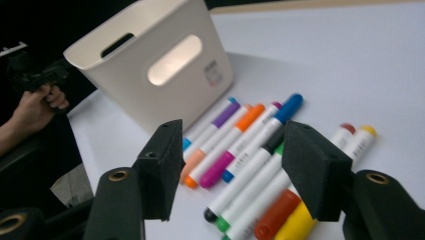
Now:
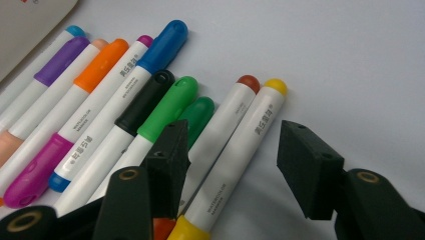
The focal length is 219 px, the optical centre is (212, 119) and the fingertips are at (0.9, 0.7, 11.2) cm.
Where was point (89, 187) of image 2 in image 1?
[244, 181]
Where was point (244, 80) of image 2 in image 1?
[343, 125]
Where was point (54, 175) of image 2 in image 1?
[226, 173]
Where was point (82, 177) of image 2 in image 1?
[239, 175]
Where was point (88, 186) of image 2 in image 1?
[243, 181]
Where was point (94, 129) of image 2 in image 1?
[248, 149]
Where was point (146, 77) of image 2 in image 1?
[278, 124]
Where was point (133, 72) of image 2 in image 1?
[270, 121]
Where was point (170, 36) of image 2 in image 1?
[293, 101]
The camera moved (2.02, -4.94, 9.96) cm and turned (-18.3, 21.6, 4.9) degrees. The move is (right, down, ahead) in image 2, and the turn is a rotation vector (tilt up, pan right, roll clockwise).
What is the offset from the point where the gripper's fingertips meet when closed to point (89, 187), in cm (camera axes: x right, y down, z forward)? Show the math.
Same point in image 1: (244, 181)
Lens distortion: small
Without the rotation = (244, 181) rotated by (18.3, -21.6, -4.9) degrees = (162, 110)
Parallax in y = 110 - 187 = -77 px
Pixels from centre = 110 - 119 = -9 px
Depth = (focal length * move down - pixels from centre * move ahead) / parallax = (219 * (-4.94) - (-9) * 9.96) / (-77) = (-1081.86 - (-89.64)) / (-77) = -992.22 / (-77) = 12.9 cm
Right of the camera = (x - centre x) * depth / focal length = (89 - 212) * 12.9 / 219 = -7.2 cm
Down from the camera = (y - centre y) * depth / focal length = (187 - 119) * 12.9 / 219 = 4.0 cm
From the fingertips = (right, down, depth) - fingertips = (-7.2, 4.0, 12.9) - (0.9, 0.7, 11.2) = (-8.1, 3.3, 1.7) cm
Between the fingers? no
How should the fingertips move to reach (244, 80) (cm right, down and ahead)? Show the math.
Same point in image 1: (343, 125)
Lens distortion: small
Without the rotation = (343, 125) rotated by (18.3, -21.6, -4.9) degrees = (248, 49)
Parallax in y = 49 - 80 = -31 px
Pixels from centre = 49 - 119 = -70 px
Depth = (focal length * move down - pixels from centre * move ahead) / parallax = (219 * (-4.94) - (-70) * 9.96) / (-31) = (-1081.86 - (-697.2)) / (-31) = -384.66 / (-31) = 12.4 cm
Right of the camera = (x - centre x) * depth / focal length = (244 - 212) * 12.4 / 219 = 1.8 cm
Down from the camera = (y - centre y) * depth / focal length = (80 - 119) * 12.4 / 219 = -2.2 cm
From the fingertips = (right, down, depth) - fingertips = (1.8, -2.2, 12.4) - (0.9, 0.7, 11.2) = (0.9, -2.9, 1.2) cm
Between the fingers? no
